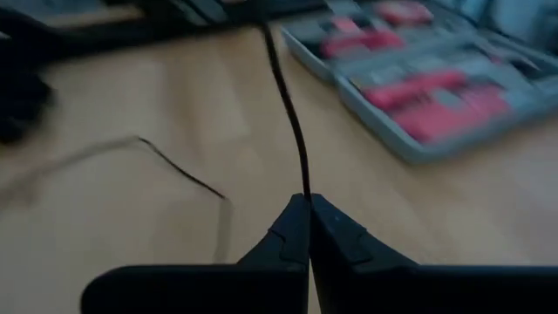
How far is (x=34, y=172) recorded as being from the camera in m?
0.237

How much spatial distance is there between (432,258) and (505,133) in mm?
145

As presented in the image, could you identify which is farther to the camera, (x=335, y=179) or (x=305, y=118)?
(x=305, y=118)

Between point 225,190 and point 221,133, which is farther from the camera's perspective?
point 221,133

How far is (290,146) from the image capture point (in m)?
0.242

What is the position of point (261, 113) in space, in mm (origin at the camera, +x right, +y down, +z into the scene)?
(-19, -42, 275)

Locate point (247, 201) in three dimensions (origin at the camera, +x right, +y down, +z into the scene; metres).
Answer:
(-0.024, 0.032, 0.205)

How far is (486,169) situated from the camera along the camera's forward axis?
0.213 meters

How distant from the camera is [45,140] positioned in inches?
10.38

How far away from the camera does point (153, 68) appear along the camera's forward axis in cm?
34.8

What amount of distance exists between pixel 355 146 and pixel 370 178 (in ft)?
0.113

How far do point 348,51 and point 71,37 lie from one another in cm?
35.4

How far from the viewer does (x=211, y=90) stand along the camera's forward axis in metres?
0.307

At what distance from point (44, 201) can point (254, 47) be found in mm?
279

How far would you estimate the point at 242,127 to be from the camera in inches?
10.30

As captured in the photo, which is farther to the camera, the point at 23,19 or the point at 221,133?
the point at 23,19

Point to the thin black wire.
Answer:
[296,133]

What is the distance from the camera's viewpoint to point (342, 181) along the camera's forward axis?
0.213 meters
